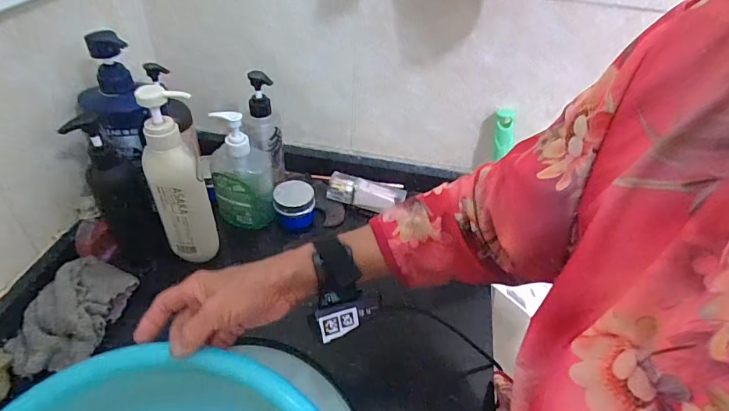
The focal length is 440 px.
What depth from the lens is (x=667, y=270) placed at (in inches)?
7.65

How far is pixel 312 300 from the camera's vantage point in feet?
1.32

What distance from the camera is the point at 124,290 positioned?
1.765ft

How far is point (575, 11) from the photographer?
1.706ft

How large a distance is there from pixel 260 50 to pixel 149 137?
224mm

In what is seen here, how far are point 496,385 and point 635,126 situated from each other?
324 mm

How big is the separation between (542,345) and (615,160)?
13.6 centimetres

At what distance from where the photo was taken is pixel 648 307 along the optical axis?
0.20 m

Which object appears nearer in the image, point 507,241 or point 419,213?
point 507,241

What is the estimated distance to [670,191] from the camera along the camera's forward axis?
0.21m

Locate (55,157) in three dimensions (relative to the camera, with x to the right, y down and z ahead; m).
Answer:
(-0.371, -0.058, 0.523)

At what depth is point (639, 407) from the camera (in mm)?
199

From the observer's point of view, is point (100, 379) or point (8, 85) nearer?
point (100, 379)

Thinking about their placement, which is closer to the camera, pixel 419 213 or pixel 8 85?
pixel 419 213

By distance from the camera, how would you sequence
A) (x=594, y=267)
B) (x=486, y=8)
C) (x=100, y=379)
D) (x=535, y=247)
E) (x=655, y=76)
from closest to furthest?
(x=655, y=76)
(x=594, y=267)
(x=535, y=247)
(x=100, y=379)
(x=486, y=8)

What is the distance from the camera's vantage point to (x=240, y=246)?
0.63 metres

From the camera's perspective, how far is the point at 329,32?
2.002ft

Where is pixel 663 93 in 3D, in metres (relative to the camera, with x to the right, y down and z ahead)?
(0.151, -0.057, 0.220)

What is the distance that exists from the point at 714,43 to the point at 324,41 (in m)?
0.50

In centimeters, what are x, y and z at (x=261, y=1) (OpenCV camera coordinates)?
(-13.7, -27.1, 57.7)

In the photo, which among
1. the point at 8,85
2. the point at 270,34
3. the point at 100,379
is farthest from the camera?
the point at 270,34

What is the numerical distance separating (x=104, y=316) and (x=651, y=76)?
1.886ft

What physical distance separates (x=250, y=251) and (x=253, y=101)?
0.21m
